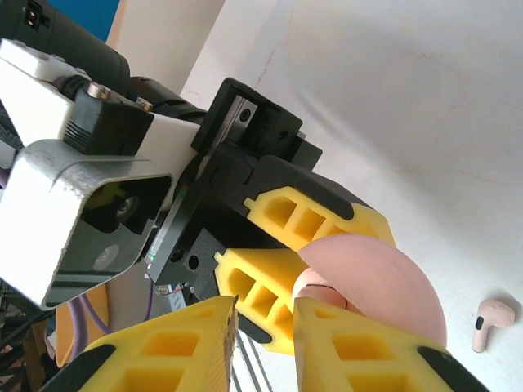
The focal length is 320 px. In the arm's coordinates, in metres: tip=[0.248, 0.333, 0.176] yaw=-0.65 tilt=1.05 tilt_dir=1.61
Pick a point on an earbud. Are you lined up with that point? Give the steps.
Earbud: pixel (494, 314)
Where the gripper would land, going straight down: (457, 297)
Offset right in the image ≈ 0.019 m
Offset up in the image ≈ -0.008 m
Image right, in the arm's axes = (cos(yaw), sin(yaw)) = (cos(-0.65), sin(-0.65)) = (0.796, -0.605)
Image up, in the arm's axes = (-sin(yaw), cos(yaw)) = (0.605, 0.796)
Move = offset right × image right + offset up × image up = 0.019 × (0.796, -0.605) + (-0.008) × (0.605, 0.796) = (0.010, -0.018) m
Target = tip + move = (0.248, 0.333) + (0.010, -0.018) = (0.258, 0.315) m
Distance to move = √(0.010² + (-0.018)²) = 0.021 m
Lined up (within 0.02 m)? 0.021 ≥ 0.02, so no
